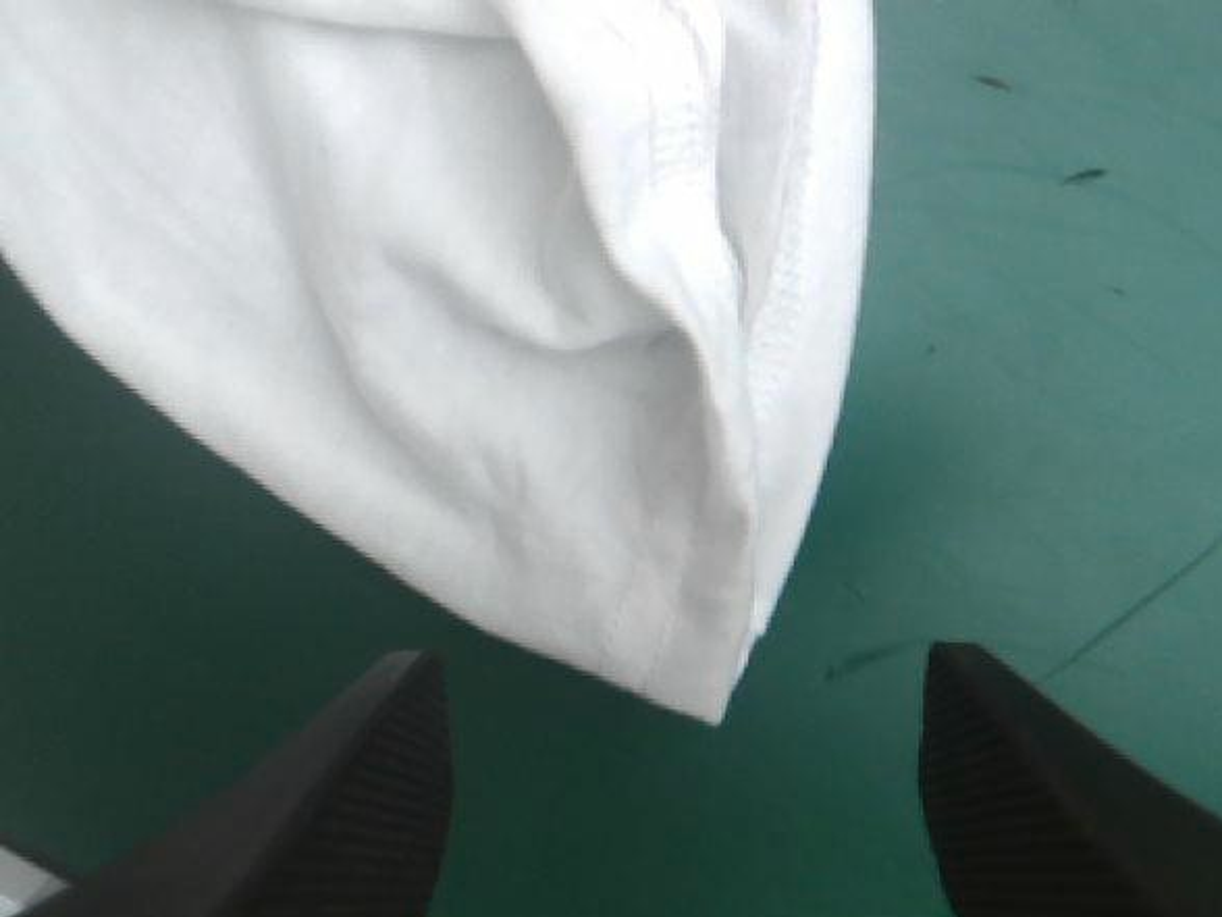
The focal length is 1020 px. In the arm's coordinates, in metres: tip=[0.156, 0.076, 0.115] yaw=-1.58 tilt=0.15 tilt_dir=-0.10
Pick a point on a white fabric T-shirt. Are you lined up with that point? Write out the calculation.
White fabric T-shirt: at (491, 271)
Spot straight below the gripper: (668, 618)
Error right in the image ≈ -0.026 m
Error up in the image ≈ 0.051 m
Image right, in the arm's axes = (cos(yaw), sin(yaw)) = (cos(-1.58), sin(-1.58)) = (-0.009, -1.000)
Image up, in the arm's axes = (-sin(yaw), cos(yaw)) = (1.000, -0.009)
Move = error right × image right + error up × image up = -0.026 × (-0.009, -1.000) + 0.051 × (1.000, -0.009) = (0.051, 0.026) m
New position = tip + move = (0.156, 0.076) + (0.051, 0.026) = (0.207, 0.102) m
Length of the move = √(0.051² + 0.026²) = 0.057 m
Lined up (within 0.02 m)? 0.057 ≥ 0.02, so no
